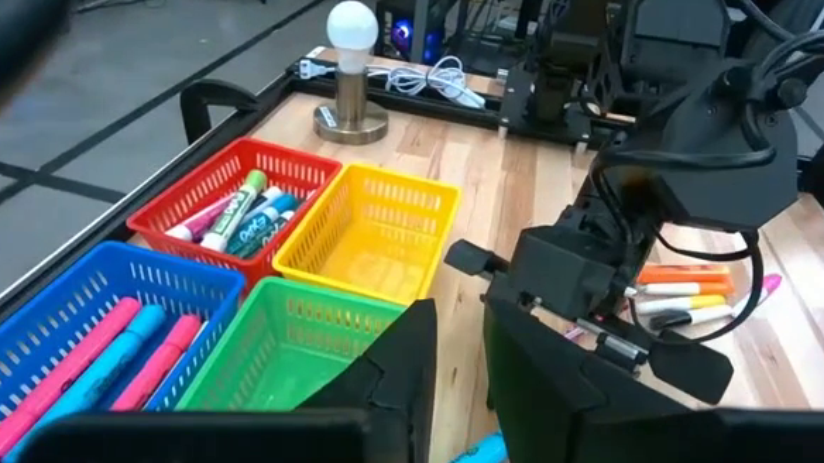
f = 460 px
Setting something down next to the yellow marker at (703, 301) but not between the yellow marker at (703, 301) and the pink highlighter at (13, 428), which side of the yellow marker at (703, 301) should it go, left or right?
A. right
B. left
A
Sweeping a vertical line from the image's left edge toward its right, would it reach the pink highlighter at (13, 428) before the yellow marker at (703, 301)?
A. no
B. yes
B
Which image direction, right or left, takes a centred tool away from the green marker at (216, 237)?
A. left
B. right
B
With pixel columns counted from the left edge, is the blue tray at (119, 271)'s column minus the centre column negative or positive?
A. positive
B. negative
B
